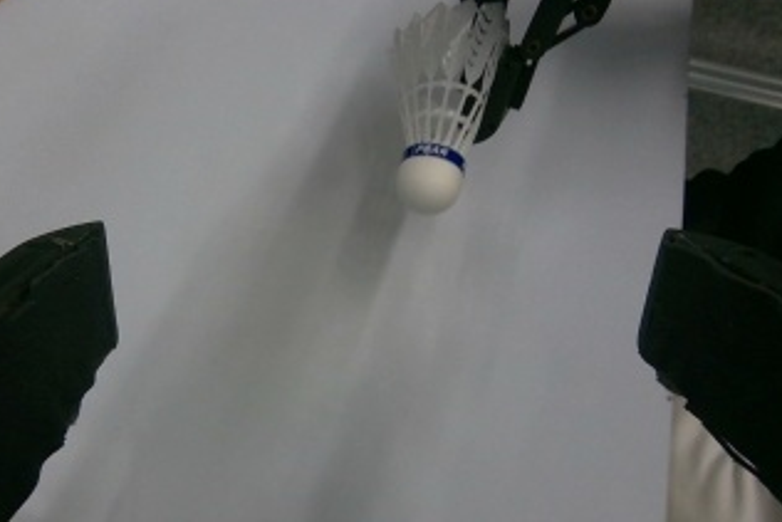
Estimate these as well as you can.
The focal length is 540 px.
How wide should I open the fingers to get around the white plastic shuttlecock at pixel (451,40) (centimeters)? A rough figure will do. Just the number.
4
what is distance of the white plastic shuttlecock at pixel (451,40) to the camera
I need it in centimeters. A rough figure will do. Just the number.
21
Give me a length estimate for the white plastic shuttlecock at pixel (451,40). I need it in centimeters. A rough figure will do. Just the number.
8
